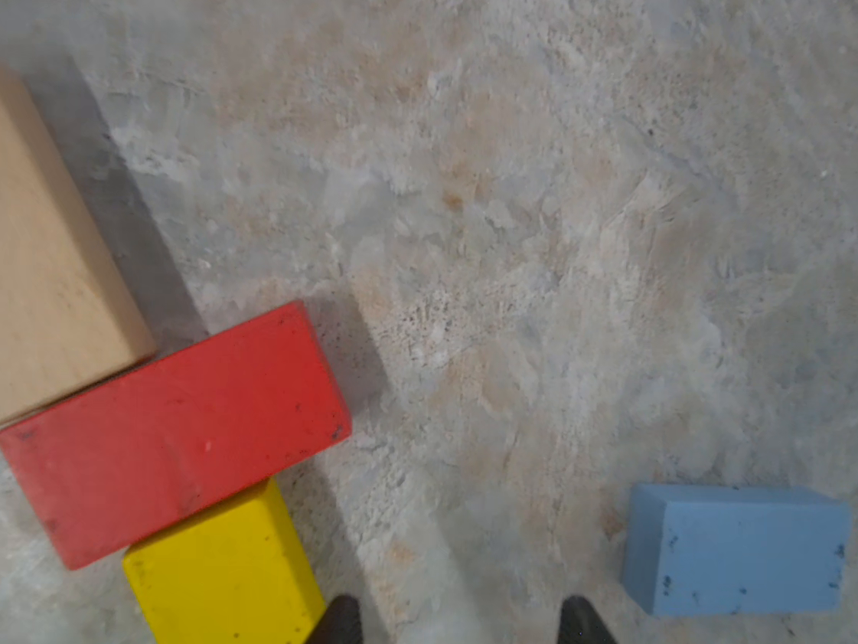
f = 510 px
In the real world, the longest dimension of the light blue block @ (724, 550) is about 6 cm.
From the viewpoint of this photo, the yellow block @ (219, 576) is 11 cm away.
The light blue block @ (724, 550) lies at a distance from the yellow block @ (219, 576) of about 13 cm.
